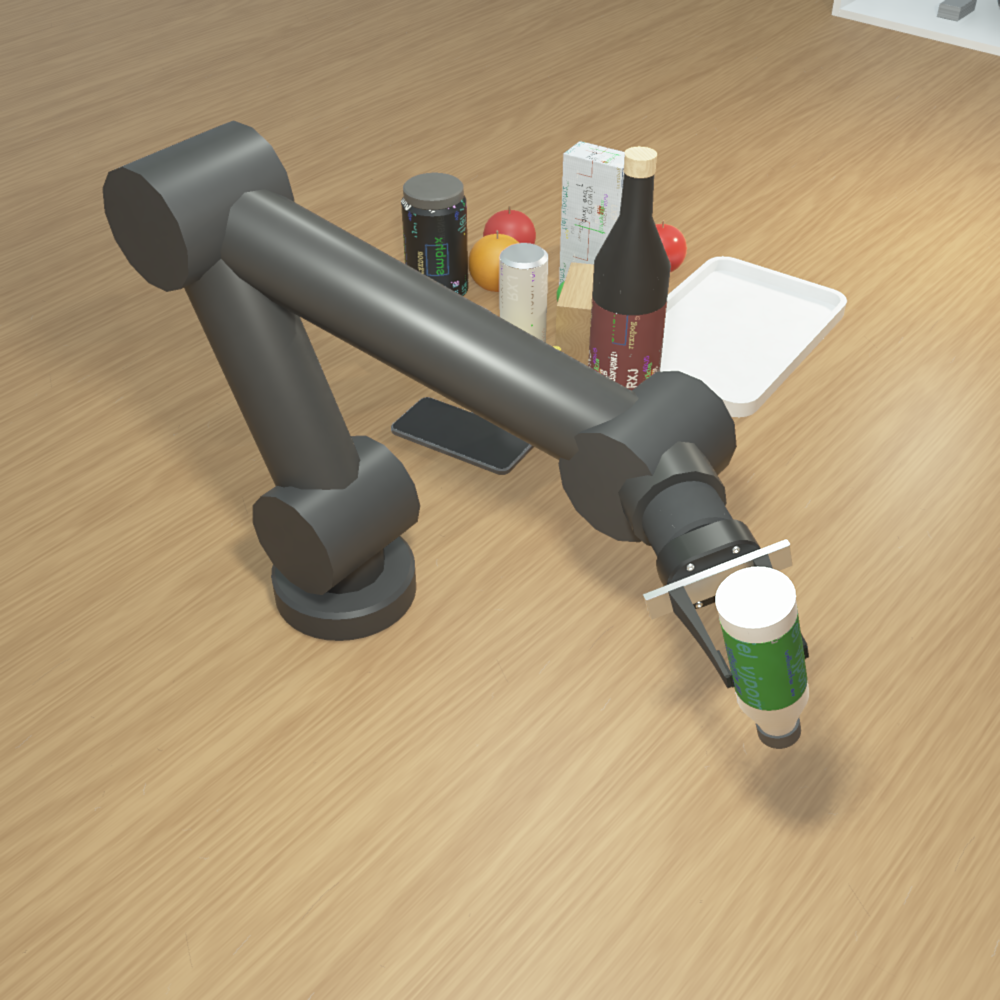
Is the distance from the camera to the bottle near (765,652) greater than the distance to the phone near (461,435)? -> No.
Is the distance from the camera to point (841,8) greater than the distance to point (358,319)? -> Yes.
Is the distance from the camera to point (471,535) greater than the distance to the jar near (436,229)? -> No.
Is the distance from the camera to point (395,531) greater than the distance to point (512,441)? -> No.
